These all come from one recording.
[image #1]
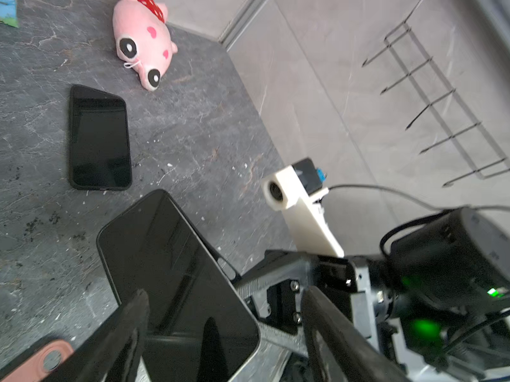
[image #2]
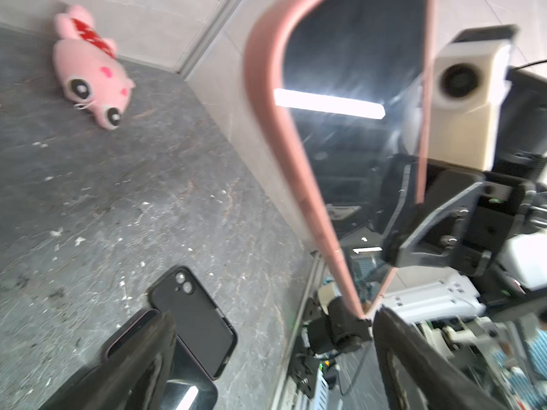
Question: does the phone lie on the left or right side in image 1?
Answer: Left

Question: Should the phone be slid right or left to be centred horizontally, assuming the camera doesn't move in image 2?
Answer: Right

